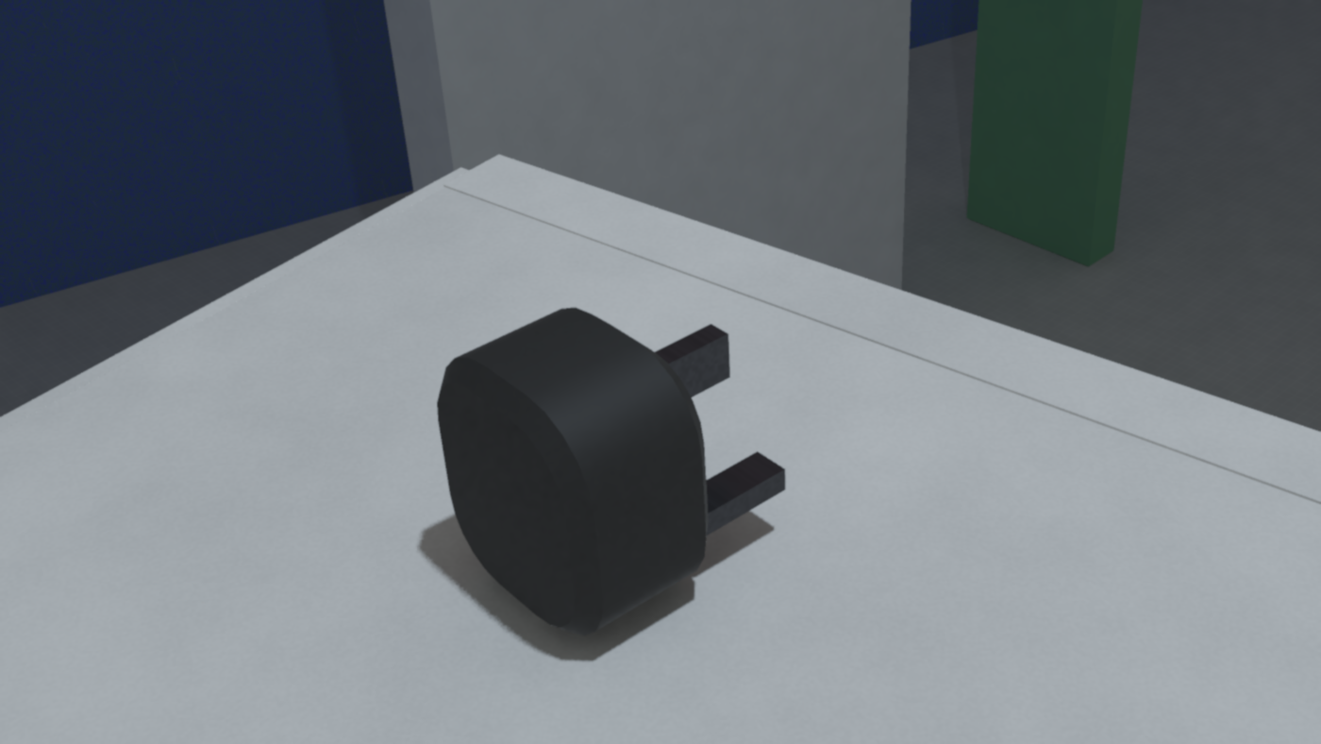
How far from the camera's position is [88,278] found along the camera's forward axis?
3042 mm

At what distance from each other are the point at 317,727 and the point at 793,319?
0.408ft

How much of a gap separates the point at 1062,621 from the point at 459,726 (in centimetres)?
8.8

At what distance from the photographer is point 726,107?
2283mm

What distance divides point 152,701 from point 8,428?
83mm

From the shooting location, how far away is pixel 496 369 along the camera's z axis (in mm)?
224

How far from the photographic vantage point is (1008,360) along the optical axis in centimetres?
29.1

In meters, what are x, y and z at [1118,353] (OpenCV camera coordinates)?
(0.751, -0.030, 2.661)

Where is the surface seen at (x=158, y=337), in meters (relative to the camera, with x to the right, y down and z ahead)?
(-0.097, -0.007, 0.315)

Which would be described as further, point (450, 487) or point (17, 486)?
point (17, 486)

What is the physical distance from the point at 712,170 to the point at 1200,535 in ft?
6.854

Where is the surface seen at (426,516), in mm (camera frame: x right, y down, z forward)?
(-38, 24, 264)

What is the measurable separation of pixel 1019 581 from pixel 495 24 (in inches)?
69.94

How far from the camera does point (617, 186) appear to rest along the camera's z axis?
219.4 cm

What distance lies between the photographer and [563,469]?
8.47 inches

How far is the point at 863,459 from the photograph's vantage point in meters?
0.270

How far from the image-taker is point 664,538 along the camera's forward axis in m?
0.229

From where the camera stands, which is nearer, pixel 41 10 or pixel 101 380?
pixel 101 380

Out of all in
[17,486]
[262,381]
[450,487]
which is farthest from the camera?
[262,381]

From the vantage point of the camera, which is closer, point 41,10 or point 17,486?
point 17,486

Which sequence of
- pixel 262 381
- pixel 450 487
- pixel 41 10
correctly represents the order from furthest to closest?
pixel 41 10 → pixel 262 381 → pixel 450 487

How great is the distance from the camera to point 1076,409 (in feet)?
0.911

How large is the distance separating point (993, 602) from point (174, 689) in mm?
120
